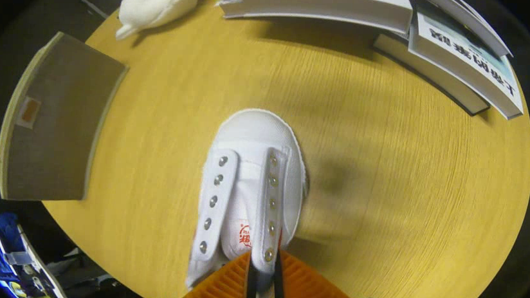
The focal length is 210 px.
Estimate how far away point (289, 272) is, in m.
0.110
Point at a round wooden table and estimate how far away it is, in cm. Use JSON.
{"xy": [401, 201], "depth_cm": 17.3}
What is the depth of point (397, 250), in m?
0.168
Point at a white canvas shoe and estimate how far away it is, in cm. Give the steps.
Position in the image: (250, 178)
Edges: (199, 195), (300, 211)
Size in pixels = √((300 − 199)² + (211 − 195)²) = 102 px
Actual size ≈ 7.9 cm
Distance = focal length × actual size / size in pixels = 210 × 7.9 / 102 = 16.3 cm
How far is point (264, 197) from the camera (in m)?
0.136
